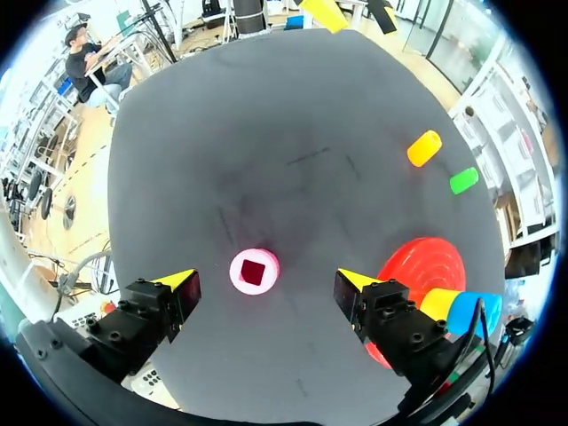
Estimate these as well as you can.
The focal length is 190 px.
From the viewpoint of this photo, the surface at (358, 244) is 178 mm away.
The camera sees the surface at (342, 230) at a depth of 183 mm.
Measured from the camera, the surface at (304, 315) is 164 mm away.
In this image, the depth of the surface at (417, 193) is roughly 187 mm.
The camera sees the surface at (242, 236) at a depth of 188 mm.
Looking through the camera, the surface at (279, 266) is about 178 mm away.
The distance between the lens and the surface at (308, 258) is 178 mm.
